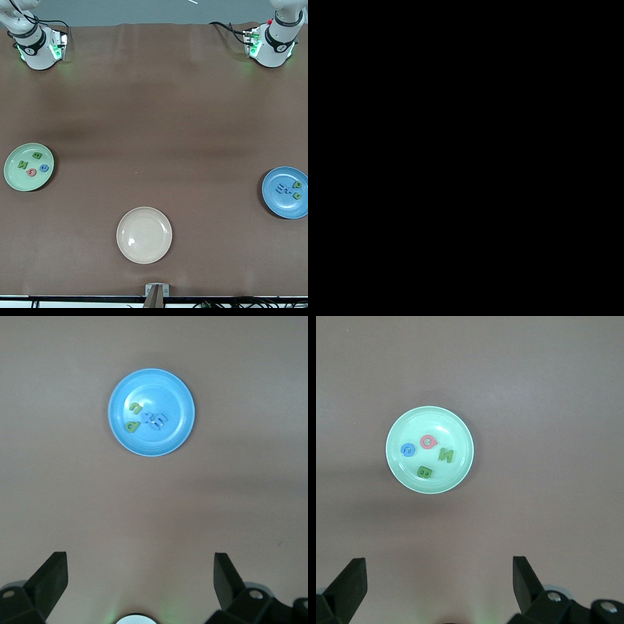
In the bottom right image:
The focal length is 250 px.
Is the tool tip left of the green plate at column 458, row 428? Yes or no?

yes

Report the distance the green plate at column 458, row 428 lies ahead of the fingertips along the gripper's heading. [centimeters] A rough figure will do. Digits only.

42

